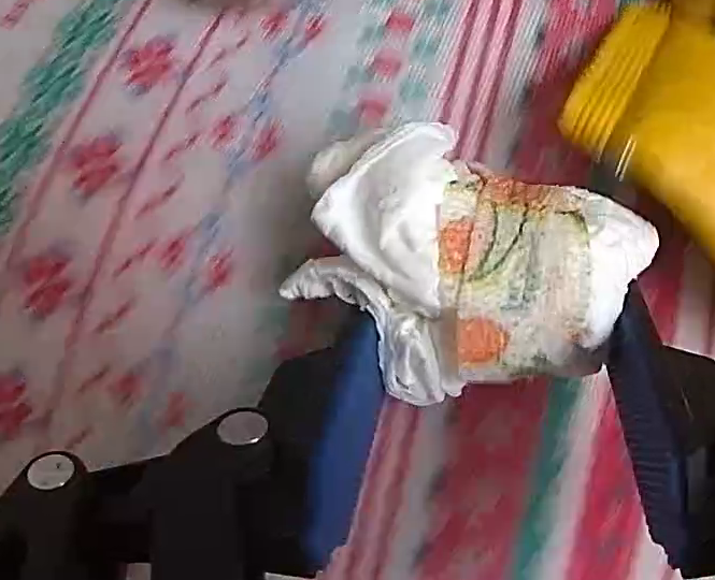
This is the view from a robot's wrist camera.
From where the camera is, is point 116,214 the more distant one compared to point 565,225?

Yes.

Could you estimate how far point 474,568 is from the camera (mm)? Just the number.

119

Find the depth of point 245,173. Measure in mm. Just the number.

137

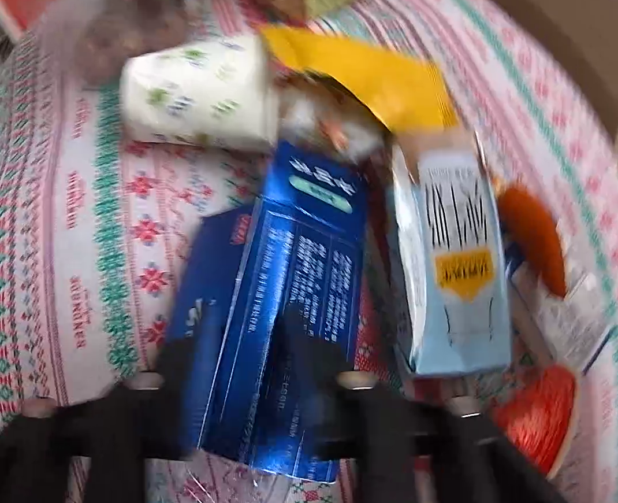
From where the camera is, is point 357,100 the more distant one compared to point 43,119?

No.

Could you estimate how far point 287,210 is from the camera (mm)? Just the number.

153

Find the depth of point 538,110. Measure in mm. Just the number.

221

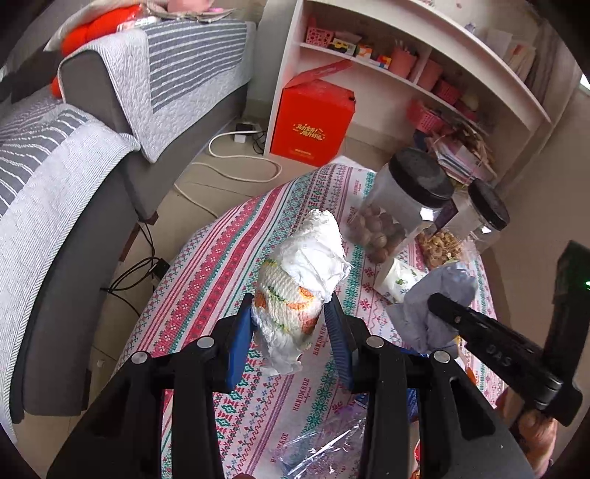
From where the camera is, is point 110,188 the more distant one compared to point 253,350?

Yes.

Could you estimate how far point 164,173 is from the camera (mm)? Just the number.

549

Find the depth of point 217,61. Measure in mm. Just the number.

501

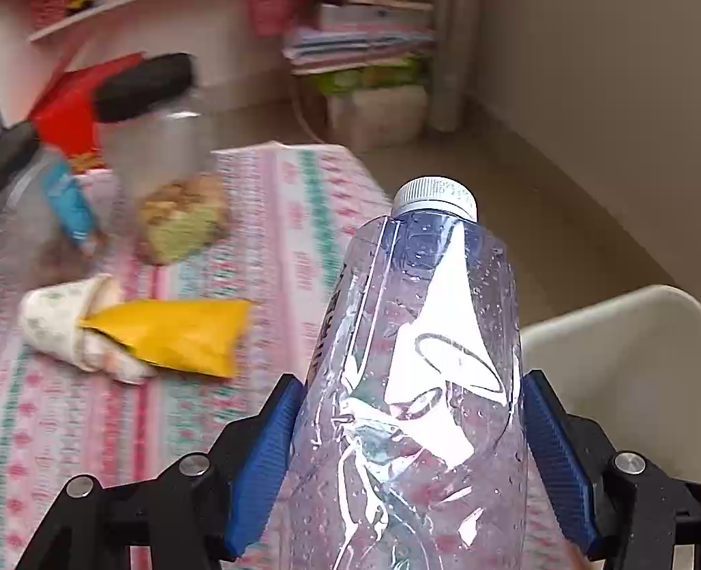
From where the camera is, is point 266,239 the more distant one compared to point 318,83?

No.

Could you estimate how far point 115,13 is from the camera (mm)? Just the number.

843

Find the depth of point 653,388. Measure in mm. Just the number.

345

